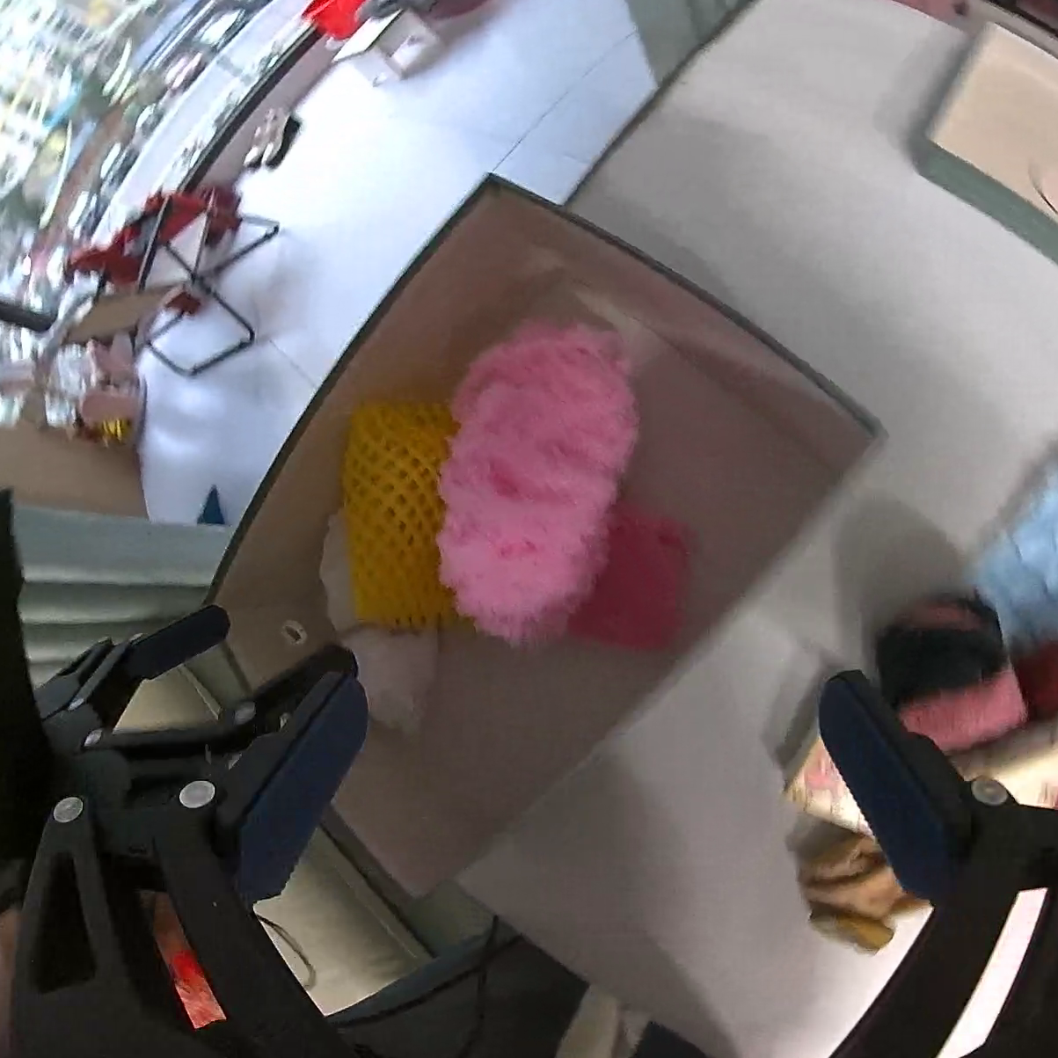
Scanning sideways across the image, starting from which edge, right or left, would the light blue quilted cloth at [1052, 543] turn up later? left
If the light blue quilted cloth at [1052, 543] were pushed directly away from the centre of the photo, which way would it move in the image, right or left? right
